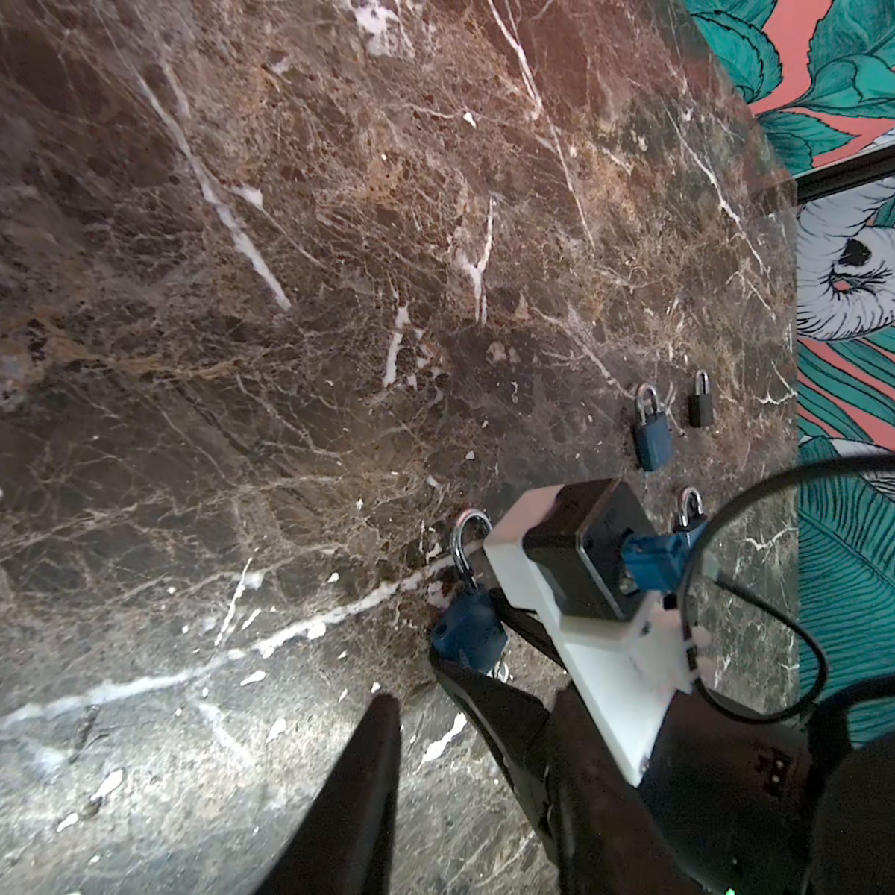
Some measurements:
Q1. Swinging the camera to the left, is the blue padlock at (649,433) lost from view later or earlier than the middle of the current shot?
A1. earlier

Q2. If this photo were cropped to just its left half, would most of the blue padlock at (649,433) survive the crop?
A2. no

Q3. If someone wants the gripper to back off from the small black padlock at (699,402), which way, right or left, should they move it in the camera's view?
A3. left

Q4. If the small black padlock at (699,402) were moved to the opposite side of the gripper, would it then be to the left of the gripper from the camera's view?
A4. yes

